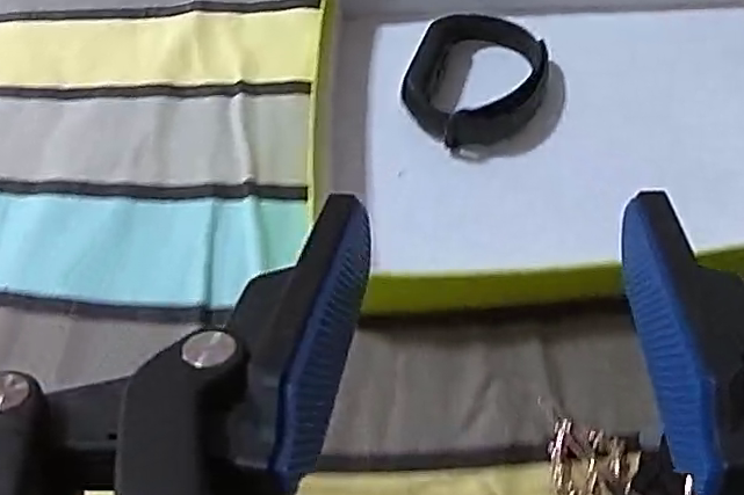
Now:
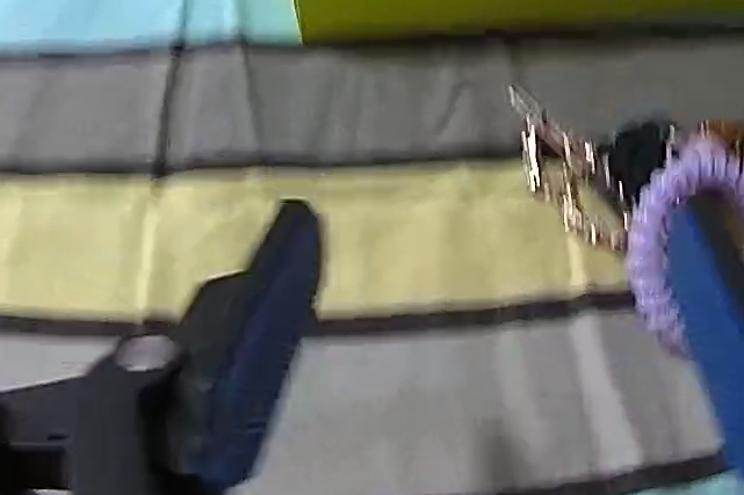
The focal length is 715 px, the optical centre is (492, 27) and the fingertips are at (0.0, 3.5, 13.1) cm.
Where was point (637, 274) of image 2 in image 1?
out of view
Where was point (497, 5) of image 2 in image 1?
[531, 289]
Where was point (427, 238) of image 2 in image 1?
out of view
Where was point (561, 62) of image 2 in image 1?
[594, 341]
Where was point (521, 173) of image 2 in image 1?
[547, 475]
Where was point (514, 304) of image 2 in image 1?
out of view
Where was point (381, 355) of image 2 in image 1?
out of view
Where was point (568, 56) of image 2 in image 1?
[602, 333]
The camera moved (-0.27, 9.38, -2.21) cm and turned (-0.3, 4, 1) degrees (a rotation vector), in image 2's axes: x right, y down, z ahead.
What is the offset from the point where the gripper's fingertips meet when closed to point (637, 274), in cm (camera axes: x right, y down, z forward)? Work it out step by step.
Match in image 1: out of view, so can't triangulate
Estimated depth: about 17.1 cm
Right of the camera: about 3.7 cm
Down from the camera: about 6.2 cm
From the fingertips = (right, down, depth) - fingertips = (3.7, 6.2, 17.1) - (0.0, 3.5, 13.1) = (3.7, 2.7, 4.0) cm
Would closing now pinch that exact spot? no
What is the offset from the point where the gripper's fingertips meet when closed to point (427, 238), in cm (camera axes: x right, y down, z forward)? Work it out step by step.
Match in image 1: out of view, so can't triangulate
Estimated depth: about 19.5 cm
Right of the camera = (x - centre x) * depth / focal length = (427 - 492) * 19.5 / 715 = -1.8 cm
Down from the camera = (y - centre y) * depth / focal length = (238 - 27) * 19.5 / 715 = 5.8 cm
From the fingertips = (right, down, depth) - fingertips = (-1.8, 5.8, 19.5) - (0.0, 3.5, 13.1) = (-1.8, 2.3, 6.4) cm
Would closing now pinch that exact spot? no
